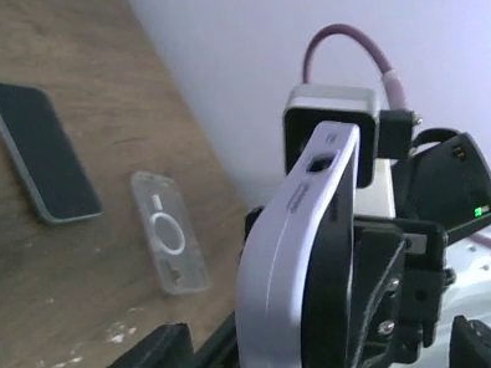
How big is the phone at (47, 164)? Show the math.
Real size ~ 14.6 cm
Endpoints: (8, 84), (74, 220)
Apparent size = sqrt((74 - 8)**2 + (220 - 84)**2) = 151 px
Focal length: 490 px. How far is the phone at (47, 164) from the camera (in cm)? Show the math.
Distance from the camera = focal length * real size / apparent size = 490 * 14.6 / 151 = 47.4 cm
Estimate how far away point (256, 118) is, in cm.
83.1
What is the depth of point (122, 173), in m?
0.55
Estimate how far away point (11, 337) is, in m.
0.35
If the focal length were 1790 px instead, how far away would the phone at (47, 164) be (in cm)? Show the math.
Distance from the camera = focal length * real size / apparent size = 1790 * 14.6 / 151 = 173.1 cm
